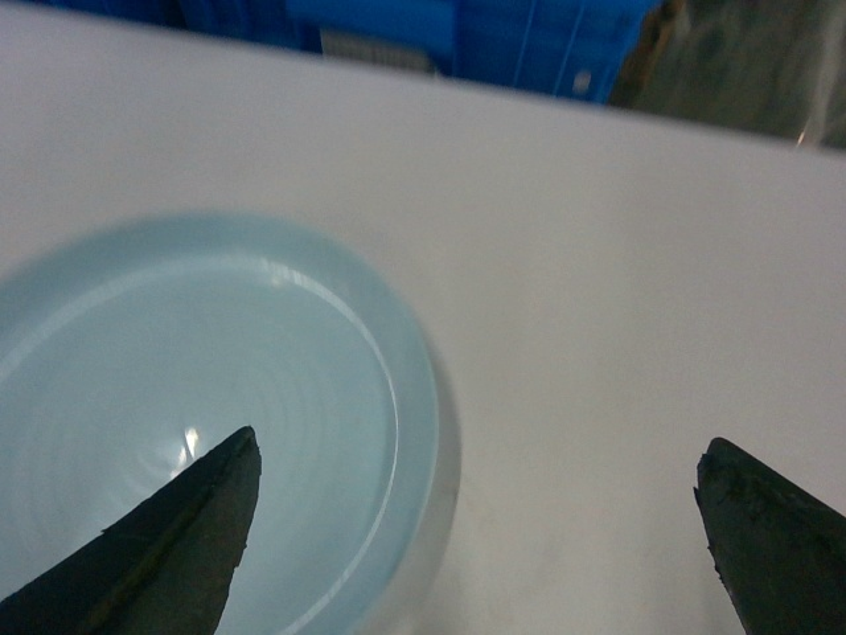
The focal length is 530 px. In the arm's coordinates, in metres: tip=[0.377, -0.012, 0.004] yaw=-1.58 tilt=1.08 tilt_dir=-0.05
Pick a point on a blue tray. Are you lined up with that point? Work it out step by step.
Blue tray: at (200, 412)
Going straight down, the gripper lands at: (438, 537)
Gap right in the picture: about -0.089 m
Gap up in the picture: about 0.041 m
Picture right, in the arm's axes = (cos(yaw), sin(yaw)) = (cos(-1.58), sin(-1.58)) = (-0.009, -1.000)
Picture up, in the arm's axes = (-sin(yaw), cos(yaw)) = (1.000, -0.009)
Move = gap right * picture right + gap up * picture up = -0.089 * (-0.009, -1.000) + 0.041 * (1.000, -0.009) = (0.042, 0.089) m
Target = tip + move = (0.377, -0.012) + (0.042, 0.089) = (0.419, 0.077) m
Distance to move = sqrt(0.042^2 + 0.089^2) = 0.098 m
Lined up (within 0.02 m)? 0.098 >= 0.02, so no
